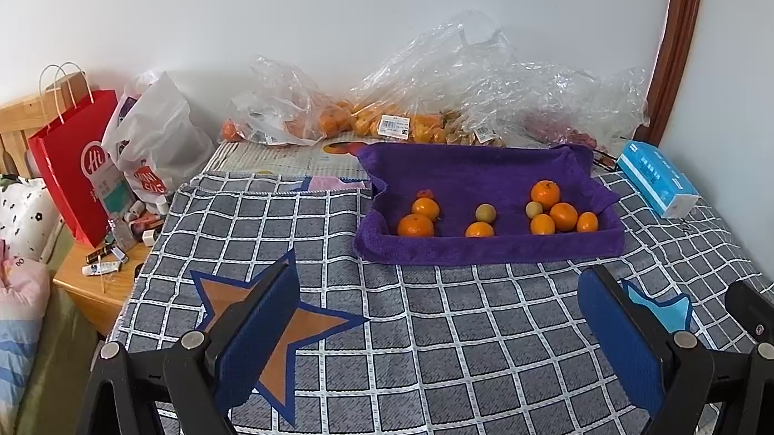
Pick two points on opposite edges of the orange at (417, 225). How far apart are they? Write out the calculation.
Physical size ≈ 4.0 cm
Edge pixels: (398, 225), (433, 225)
Apparent size = 433 - 398 = 35 px
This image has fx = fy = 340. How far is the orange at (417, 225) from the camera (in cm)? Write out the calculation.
Depth = focal length * physical size / apparent size = 340 * 4.0 / 35 = 38.9 cm
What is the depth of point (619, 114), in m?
0.65
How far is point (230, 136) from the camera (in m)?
0.52
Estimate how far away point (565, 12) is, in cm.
62.2
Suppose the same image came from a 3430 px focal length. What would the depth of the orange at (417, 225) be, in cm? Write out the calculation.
Depth = focal length * physical size / apparent size = 3430 * 4.0 / 35 = 392.0 cm
